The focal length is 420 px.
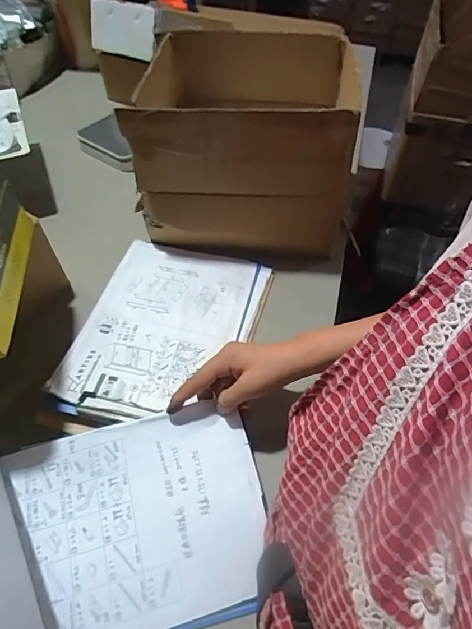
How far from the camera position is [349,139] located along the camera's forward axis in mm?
533

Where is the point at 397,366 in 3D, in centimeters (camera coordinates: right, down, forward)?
(8.9, 2.8, 22.3)

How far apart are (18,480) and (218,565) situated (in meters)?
0.235

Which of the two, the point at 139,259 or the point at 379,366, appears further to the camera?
the point at 139,259

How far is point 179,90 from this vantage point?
71.7 cm

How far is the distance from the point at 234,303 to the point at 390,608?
45.6cm

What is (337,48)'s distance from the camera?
2.115ft

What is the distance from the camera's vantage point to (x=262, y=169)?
576mm

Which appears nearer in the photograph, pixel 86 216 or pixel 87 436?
pixel 87 436

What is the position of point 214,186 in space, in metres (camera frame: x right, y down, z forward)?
(-0.029, -0.182, 0.595)

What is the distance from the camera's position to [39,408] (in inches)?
21.64

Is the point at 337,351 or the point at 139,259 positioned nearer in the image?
the point at 337,351

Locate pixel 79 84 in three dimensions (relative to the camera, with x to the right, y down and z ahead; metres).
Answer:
(-0.392, -0.579, 1.079)

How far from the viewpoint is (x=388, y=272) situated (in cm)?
102.2

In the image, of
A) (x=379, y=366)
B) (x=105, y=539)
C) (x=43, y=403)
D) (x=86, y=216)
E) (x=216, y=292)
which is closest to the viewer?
(x=379, y=366)

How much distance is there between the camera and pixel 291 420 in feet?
1.048

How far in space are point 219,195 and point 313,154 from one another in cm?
14.5

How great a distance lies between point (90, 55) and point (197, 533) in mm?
1168

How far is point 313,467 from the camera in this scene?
284 millimetres

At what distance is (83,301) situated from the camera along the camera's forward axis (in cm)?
65.8

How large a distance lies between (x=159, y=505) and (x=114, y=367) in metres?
0.188

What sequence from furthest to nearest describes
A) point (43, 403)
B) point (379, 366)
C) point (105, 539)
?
1. point (43, 403)
2. point (105, 539)
3. point (379, 366)

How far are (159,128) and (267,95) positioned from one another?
1.018 feet
